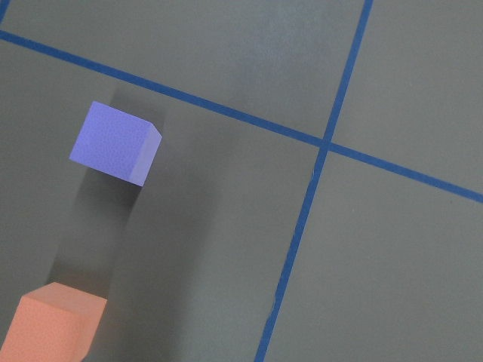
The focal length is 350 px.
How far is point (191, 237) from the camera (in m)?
0.39
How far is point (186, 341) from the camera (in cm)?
38.1
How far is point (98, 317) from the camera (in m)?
0.37
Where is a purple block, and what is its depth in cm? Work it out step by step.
Location: (116, 143)
Opposite edges: (81, 129), (153, 157)
Span in the image = sqrt((153 - 81)^2 + (157 - 129)^2) = 77 px
Real span: about 7.7 cm
Distance = focal length * real span / span in the image = 350 * 7.7 / 77 = 35.0 cm
